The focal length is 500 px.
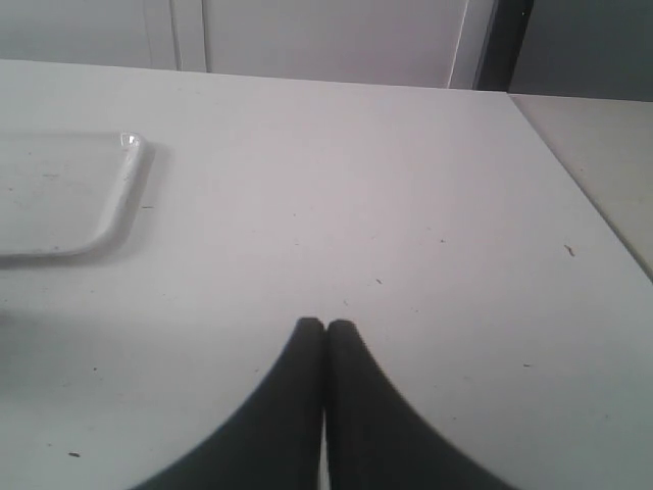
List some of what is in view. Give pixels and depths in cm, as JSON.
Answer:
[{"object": "tray", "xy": [117, 199], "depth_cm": 42.7}]

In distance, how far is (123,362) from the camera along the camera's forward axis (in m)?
0.30

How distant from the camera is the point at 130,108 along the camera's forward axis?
0.59 meters

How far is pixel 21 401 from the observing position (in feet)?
0.91

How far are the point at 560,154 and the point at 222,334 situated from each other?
43.2 cm

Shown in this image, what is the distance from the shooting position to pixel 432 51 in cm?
112.1

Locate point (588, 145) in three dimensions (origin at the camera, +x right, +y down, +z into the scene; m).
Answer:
(0.305, -0.090, 0.588)

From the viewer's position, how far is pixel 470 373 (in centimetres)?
31.2

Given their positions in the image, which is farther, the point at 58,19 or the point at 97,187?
the point at 58,19

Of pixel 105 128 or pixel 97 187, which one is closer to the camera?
pixel 97 187

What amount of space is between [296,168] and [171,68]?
767 mm

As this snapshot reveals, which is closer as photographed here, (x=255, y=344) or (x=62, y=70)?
(x=255, y=344)

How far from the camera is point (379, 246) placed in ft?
1.34

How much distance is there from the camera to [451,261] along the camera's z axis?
1.300ft

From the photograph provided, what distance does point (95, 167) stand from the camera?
0.47 meters

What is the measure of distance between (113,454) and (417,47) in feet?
3.42

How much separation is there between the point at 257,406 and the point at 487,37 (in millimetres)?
1158

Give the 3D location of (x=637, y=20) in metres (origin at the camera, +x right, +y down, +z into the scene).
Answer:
(0.591, -0.383, 0.959)
